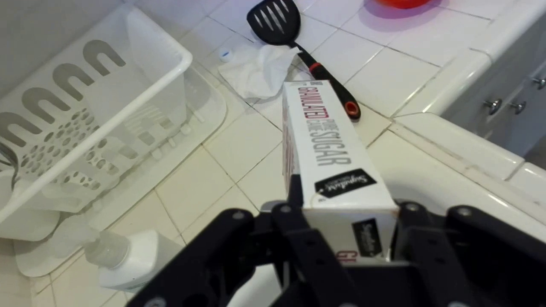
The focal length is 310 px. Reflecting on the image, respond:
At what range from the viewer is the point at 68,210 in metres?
0.549

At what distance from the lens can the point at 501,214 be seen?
0.336 meters

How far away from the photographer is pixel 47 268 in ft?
1.788

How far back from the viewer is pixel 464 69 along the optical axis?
1.452 feet

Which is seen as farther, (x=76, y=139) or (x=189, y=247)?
(x=76, y=139)

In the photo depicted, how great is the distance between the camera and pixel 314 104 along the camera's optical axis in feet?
0.687

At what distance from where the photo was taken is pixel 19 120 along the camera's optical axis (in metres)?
0.710

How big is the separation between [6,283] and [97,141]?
11.54 inches

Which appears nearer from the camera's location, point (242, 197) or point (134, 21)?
point (242, 197)

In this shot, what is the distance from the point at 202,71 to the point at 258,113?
0.756ft

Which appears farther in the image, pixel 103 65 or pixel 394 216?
pixel 103 65

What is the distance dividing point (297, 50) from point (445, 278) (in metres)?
0.504

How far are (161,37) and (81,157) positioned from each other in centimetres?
24.8

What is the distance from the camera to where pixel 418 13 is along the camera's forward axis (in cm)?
54.0

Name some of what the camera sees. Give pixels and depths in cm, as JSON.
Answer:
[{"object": "dish rack", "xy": [158, 85], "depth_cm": 48.6}]

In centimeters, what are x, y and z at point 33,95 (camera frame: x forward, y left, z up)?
(70.0, 54.0, 13.5)

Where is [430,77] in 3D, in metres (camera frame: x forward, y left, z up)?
(0.457, -0.226, 0.114)

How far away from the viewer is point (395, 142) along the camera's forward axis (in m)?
0.424
